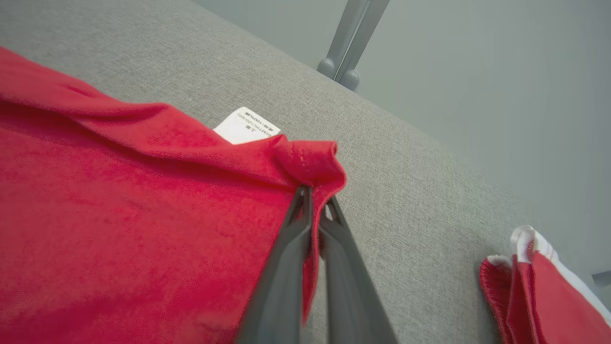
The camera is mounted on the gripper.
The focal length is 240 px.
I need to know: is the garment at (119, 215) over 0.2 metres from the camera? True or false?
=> false
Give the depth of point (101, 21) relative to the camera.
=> around 19.6 centimetres
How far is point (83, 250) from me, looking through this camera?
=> around 9.3 centimetres
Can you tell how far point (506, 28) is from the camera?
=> around 39.9 centimetres
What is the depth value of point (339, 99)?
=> around 25.4 centimetres
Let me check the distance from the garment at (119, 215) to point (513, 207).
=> around 32.9 centimetres
